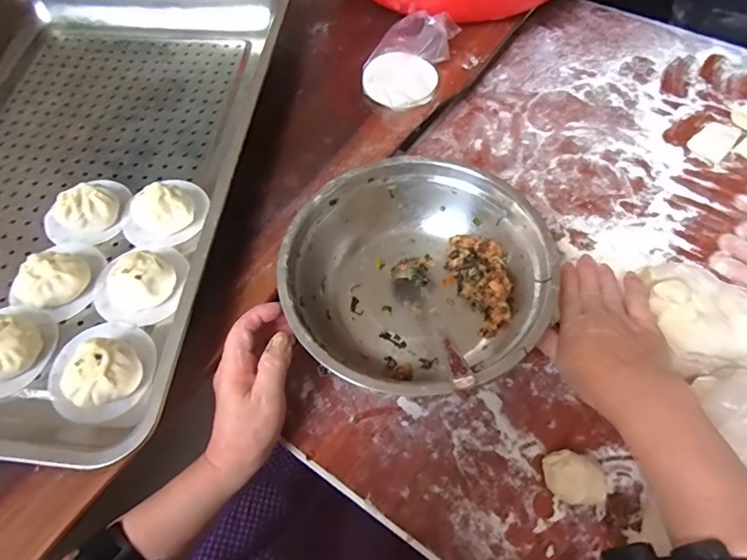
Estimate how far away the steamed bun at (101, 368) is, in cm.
37.8
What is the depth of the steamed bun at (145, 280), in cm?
42.2
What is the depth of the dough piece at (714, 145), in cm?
54.1
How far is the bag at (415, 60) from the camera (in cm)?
56.1
